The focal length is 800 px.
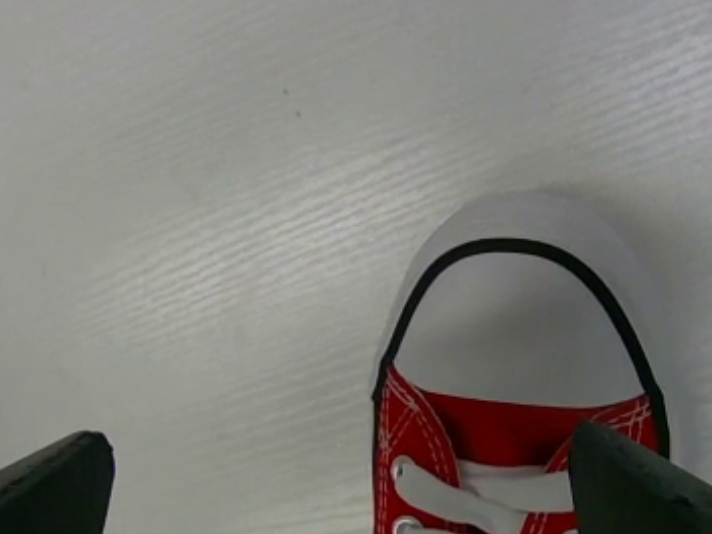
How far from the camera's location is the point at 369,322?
25.9 centimetres

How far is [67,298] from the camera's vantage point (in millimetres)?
295

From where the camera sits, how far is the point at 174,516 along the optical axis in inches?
11.44

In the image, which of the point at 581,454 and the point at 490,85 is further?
the point at 490,85

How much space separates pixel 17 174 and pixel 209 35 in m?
0.092

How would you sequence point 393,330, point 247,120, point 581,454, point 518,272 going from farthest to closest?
point 247,120
point 393,330
point 518,272
point 581,454

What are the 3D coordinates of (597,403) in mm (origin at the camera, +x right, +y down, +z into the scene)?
(61, 34, 198)

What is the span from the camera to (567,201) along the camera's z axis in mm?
214

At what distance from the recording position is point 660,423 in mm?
201

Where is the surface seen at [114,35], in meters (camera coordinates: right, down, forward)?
(-0.081, -0.077, 0.277)

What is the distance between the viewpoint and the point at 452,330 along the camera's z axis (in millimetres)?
205

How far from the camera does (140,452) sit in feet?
0.959

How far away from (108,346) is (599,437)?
208 millimetres

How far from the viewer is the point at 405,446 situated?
0.212 m

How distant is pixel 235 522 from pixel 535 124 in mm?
171

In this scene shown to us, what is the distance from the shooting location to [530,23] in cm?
23.4

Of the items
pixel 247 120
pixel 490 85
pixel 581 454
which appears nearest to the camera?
pixel 581 454

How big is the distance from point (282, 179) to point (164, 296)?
61mm

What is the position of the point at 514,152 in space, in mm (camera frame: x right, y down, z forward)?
(47, -33, 239)

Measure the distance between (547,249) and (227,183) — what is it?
0.387 feet

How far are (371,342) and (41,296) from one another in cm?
12.9

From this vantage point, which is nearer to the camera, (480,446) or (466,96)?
(480,446)

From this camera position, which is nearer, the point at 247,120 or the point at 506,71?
the point at 506,71
